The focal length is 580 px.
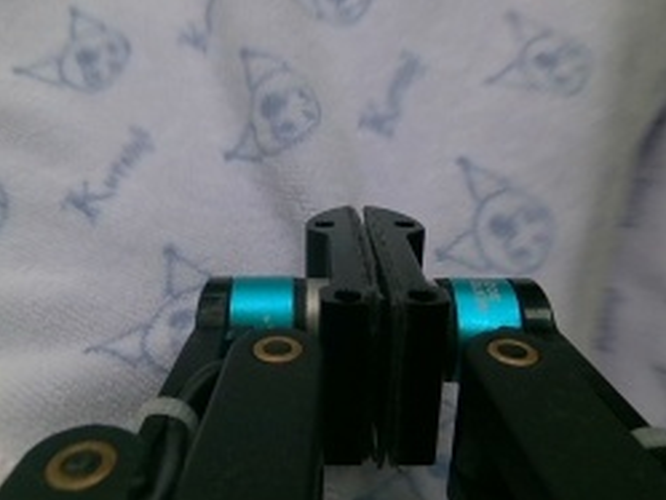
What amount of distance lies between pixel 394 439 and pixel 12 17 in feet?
0.510

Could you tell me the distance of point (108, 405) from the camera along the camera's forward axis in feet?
0.342

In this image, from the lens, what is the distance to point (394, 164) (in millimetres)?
133

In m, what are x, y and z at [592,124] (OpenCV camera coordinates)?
(0.062, -0.030, 0.141)

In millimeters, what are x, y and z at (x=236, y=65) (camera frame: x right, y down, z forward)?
(-24, -46, 142)

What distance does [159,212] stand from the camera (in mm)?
114

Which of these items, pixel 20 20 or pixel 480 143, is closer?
pixel 480 143

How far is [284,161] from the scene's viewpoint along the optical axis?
126mm

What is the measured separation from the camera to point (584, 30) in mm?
156

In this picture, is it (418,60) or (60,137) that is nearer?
(60,137)

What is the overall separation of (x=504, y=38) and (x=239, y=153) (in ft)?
0.263

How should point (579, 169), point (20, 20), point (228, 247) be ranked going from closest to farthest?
point (228, 247), point (579, 169), point (20, 20)

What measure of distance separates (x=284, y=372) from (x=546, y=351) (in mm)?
32

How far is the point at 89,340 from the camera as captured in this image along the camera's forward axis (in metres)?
0.116

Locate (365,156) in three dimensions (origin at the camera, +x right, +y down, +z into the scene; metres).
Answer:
(0.007, -0.022, 0.133)

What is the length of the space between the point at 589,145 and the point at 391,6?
66mm

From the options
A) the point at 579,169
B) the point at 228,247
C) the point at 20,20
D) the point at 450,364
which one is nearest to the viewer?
the point at 450,364

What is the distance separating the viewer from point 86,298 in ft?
0.392

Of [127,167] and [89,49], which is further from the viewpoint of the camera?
[89,49]

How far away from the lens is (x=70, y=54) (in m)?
0.146

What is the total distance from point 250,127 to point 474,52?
0.065 meters

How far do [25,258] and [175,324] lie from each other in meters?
0.048

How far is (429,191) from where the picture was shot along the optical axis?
0.129 meters
